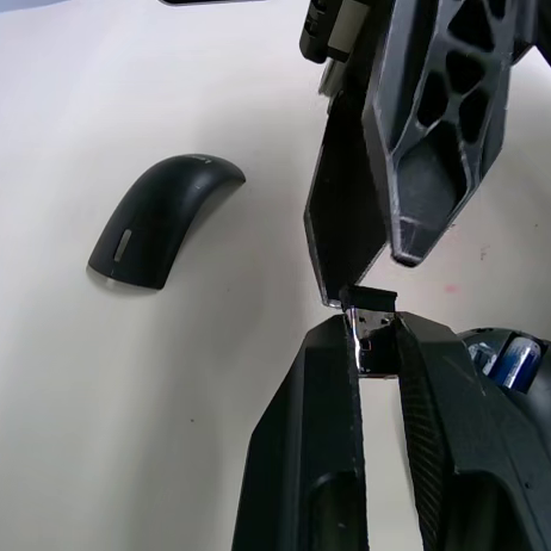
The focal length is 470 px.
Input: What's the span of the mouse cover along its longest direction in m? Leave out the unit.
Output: 0.096
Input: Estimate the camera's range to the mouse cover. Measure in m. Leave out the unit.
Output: 0.270
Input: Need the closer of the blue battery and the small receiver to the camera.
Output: small receiver
